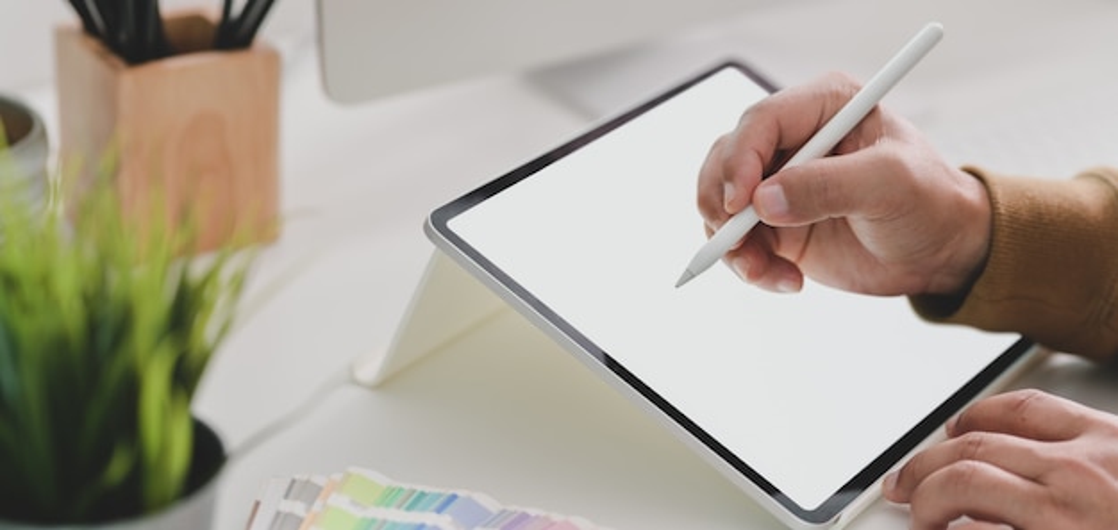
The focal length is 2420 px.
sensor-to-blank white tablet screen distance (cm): 111.0
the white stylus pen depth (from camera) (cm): 109.4
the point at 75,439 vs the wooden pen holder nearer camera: point at 75,439
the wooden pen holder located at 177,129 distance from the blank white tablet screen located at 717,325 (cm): 27.5
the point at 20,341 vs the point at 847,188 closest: point at 20,341
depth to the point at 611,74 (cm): 141.8
